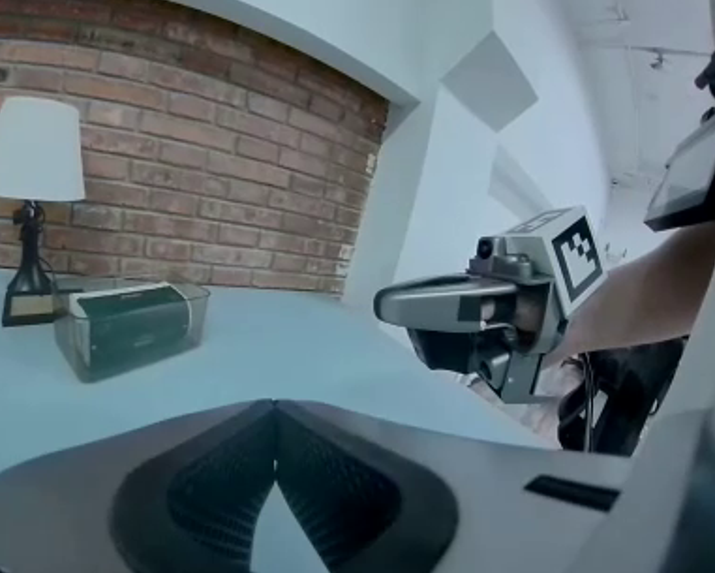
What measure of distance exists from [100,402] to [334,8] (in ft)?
3.007

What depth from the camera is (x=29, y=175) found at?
22.8 centimetres

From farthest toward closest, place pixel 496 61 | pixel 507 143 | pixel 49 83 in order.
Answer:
pixel 507 143, pixel 496 61, pixel 49 83

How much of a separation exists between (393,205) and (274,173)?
14.94 inches

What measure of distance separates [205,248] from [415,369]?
0.586 metres

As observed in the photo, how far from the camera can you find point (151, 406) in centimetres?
26.6

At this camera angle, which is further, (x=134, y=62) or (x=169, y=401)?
(x=134, y=62)

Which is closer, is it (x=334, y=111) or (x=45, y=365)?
(x=45, y=365)

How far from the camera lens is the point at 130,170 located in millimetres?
466

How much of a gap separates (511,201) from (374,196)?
1.182m

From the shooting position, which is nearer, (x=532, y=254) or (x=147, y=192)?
(x=532, y=254)

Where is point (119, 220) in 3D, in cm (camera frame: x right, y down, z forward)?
(-53.7, -14.8, 48.6)

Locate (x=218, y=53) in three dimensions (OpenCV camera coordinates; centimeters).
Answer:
(-30.1, -56.7, 49.6)

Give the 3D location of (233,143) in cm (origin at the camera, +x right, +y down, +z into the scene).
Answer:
(-29.6, -36.1, 60.7)

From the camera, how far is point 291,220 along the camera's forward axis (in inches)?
31.34

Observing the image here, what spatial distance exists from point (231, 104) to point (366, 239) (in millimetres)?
589

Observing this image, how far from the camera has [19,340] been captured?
0.220 m

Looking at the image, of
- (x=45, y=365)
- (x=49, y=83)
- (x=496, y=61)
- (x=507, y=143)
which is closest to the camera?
(x=45, y=365)

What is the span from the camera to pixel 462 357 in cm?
25.5

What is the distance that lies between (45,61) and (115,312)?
2.003ft

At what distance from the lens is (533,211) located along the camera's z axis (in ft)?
6.542

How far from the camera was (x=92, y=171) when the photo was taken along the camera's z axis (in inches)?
16.16

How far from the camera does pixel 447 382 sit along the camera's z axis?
60.5 cm
